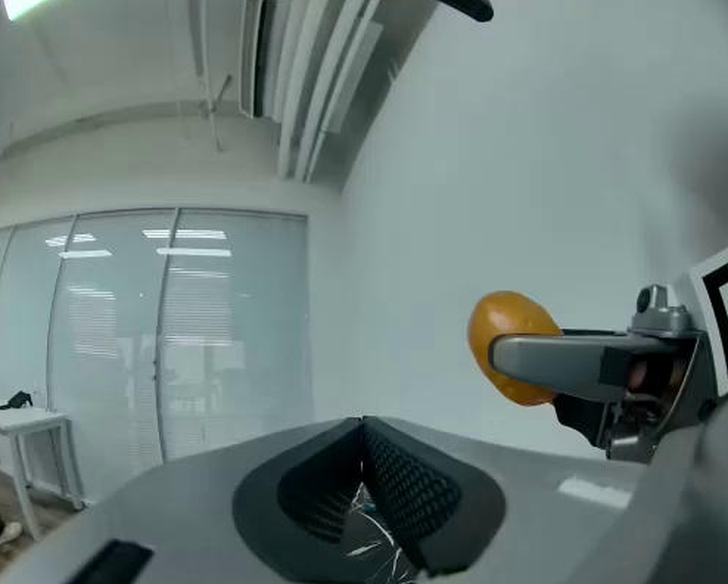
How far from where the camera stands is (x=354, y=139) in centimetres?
214.0

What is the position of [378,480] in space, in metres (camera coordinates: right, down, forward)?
(0.006, 0.085, 0.082)

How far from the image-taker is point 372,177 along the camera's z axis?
1.346m

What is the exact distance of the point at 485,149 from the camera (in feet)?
1.736

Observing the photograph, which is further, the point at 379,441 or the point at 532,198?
the point at 532,198

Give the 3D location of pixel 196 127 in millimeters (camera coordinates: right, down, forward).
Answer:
(-1716, -1724, 1689)

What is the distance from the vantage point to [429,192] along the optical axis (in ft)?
2.574

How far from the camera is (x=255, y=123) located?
1.944m

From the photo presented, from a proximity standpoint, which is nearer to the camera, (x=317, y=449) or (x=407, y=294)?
(x=317, y=449)

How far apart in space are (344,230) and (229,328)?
3.900 ft

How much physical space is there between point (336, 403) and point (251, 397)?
0.602 meters

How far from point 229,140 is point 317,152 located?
40.43 inches

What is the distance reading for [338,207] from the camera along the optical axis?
199.4 centimetres

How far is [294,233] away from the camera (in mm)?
1789

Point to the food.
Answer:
[510,328]

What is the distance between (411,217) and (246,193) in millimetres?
1564

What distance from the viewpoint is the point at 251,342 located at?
1.437 m

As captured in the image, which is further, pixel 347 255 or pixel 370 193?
pixel 347 255
